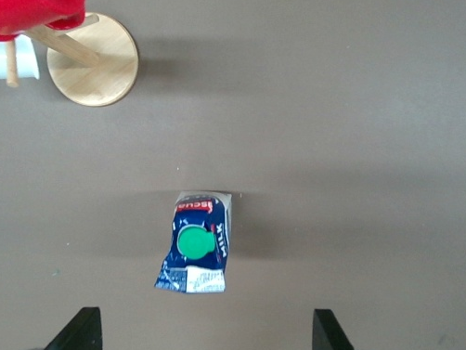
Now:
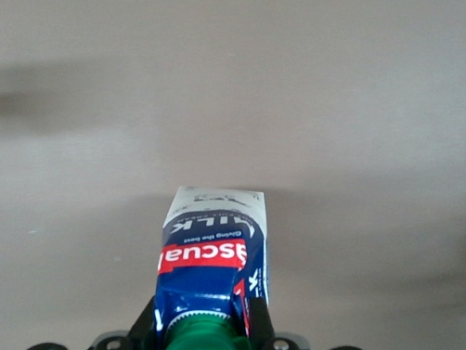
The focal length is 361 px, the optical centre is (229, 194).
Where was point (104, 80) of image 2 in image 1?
[246, 56]
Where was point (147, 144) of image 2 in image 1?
[273, 109]
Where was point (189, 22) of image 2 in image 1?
[317, 17]
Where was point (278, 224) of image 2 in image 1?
[364, 179]
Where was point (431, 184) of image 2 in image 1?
out of view
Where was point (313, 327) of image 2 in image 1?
[378, 259]
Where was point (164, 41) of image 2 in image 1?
[296, 30]
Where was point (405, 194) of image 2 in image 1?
[461, 165]
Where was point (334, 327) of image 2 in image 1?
[394, 260]
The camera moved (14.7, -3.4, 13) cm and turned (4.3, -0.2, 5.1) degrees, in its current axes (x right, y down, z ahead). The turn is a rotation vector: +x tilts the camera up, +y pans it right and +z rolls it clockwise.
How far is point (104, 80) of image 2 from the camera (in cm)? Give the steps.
Match in image 1: (246, 56)
Lens distortion: small
Corrected for the turn = (246, 56) rotated by (-4.3, 0.2, -5.1) degrees = (236, 85)
Disparity in x = 236 − 104 = 132 px
Pixels from centre = 236 − 229 = 7 px
Depth = (focal length × move right − pixels from centre × move ahead) / disparity = (361 × 14.7 − 7 × 13) / 132 = (5306.7 − 91) / 132 = 5215.7 / 132 = 39.5 cm
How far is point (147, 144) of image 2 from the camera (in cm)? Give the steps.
Match in image 1: (273, 109)
Lens distortion: small
Corrected for the turn = (273, 109) rotated by (-4.3, 0.2, -5.1) degrees = (267, 134)
Disparity in x = 267 − 147 = 120 px
Pixels from centre = 267 − 229 = 38 px
Depth = (focal length × move right − pixels from centre × move ahead) / disparity = (361 × 14.7 − 38 × 13) / 120 = (5306.7 − 494) / 120 = 4812.7 / 120 = 40.1 cm
